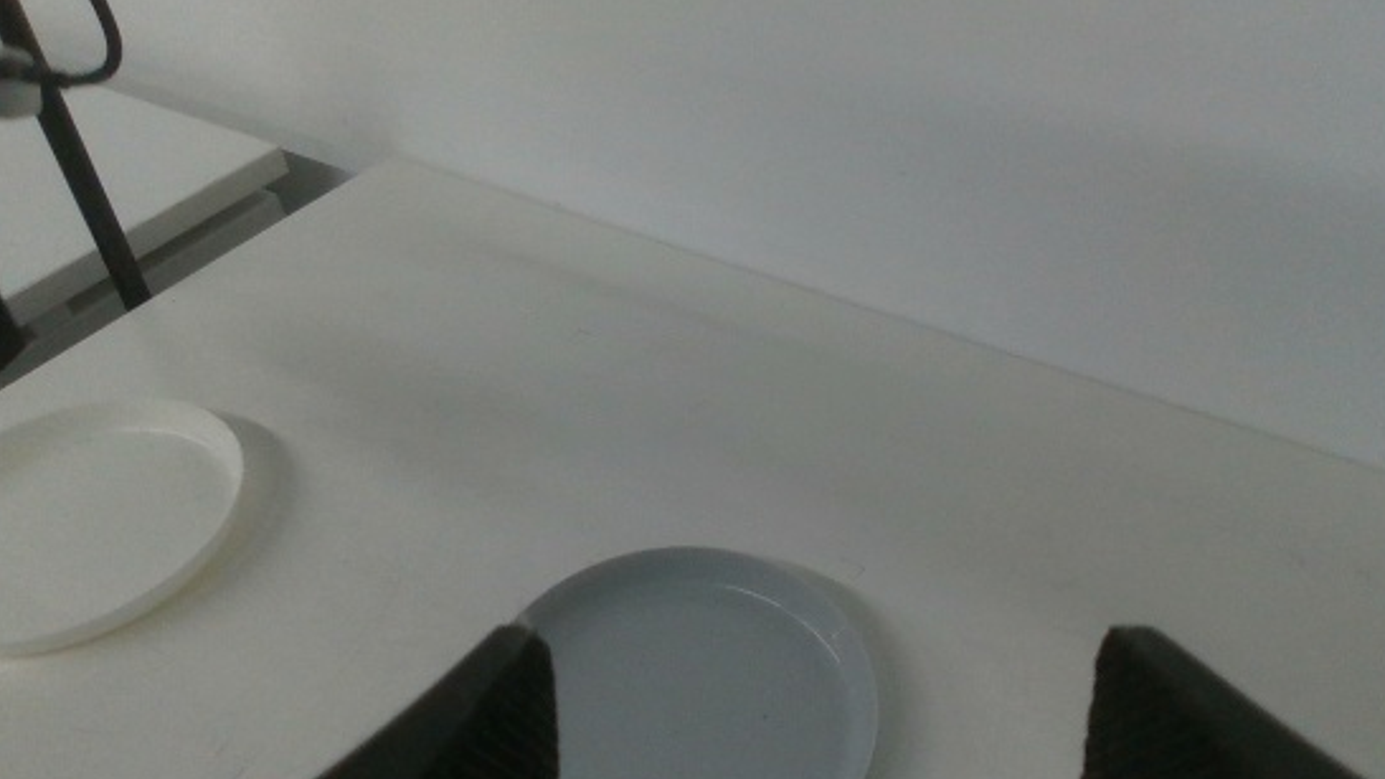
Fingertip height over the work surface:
34.9cm
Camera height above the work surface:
45.1cm
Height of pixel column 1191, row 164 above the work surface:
15.6cm
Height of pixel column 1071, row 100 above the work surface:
17.6cm
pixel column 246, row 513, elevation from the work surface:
0.0cm
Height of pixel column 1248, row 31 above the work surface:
22.9cm
